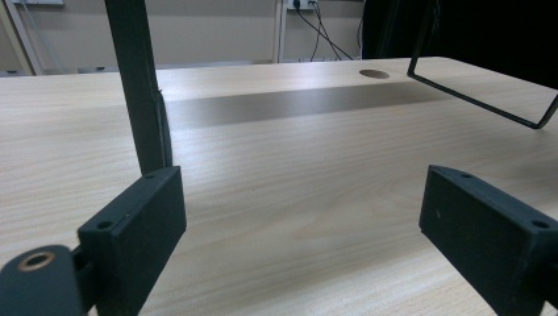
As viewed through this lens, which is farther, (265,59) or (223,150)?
(265,59)

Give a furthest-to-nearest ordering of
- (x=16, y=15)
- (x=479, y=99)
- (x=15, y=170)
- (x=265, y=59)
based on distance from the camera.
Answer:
(x=265, y=59) → (x=16, y=15) → (x=479, y=99) → (x=15, y=170)

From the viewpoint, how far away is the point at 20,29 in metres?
1.101

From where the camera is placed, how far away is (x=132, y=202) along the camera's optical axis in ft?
0.249

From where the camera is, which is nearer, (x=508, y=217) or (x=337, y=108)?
(x=508, y=217)

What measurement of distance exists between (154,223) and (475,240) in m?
0.088

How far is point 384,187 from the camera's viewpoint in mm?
259

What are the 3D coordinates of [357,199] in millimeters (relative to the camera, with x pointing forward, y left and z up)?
(243, -67, -34)

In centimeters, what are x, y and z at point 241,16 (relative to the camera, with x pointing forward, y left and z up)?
(137.4, 17.9, 68.7)

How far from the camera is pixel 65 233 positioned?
195 millimetres

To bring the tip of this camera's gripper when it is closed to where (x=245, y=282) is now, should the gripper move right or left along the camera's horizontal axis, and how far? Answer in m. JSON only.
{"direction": "left", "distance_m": 0.030}

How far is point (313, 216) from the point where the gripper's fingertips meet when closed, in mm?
116

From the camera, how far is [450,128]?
1.224 feet

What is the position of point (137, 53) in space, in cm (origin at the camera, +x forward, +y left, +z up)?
(15.6, 7.7, 5.8)

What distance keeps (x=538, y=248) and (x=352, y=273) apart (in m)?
0.131

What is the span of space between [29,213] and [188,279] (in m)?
0.139

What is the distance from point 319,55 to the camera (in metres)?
1.687

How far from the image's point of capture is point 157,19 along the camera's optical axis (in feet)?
4.059

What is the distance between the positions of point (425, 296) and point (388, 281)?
0.022 metres

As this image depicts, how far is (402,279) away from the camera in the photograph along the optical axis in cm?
17.8

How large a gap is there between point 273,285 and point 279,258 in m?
0.020

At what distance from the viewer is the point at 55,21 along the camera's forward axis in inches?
44.18

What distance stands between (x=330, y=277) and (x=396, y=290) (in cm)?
4.0

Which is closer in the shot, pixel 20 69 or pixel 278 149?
pixel 278 149

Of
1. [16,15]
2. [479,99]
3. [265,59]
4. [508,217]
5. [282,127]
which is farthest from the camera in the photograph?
[265,59]

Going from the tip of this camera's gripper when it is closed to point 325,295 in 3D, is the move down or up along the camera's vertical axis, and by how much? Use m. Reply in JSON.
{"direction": "down", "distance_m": 0.072}

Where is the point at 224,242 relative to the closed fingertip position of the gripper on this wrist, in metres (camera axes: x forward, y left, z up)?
(0.083, 0.047, -0.050)
